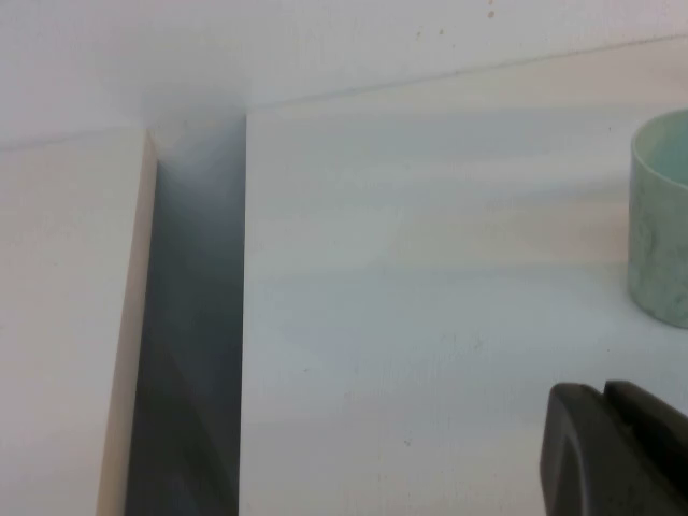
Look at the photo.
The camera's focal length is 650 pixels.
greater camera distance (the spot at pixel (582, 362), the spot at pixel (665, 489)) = spot at pixel (582, 362)
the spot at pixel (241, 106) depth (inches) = 21.9
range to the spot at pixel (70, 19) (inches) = 19.7
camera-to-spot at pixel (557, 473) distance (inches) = 4.1
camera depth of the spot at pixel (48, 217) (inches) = 18.3
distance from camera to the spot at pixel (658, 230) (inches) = 11.7
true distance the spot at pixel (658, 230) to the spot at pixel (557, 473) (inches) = 9.0
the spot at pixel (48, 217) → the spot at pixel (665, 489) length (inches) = 18.2
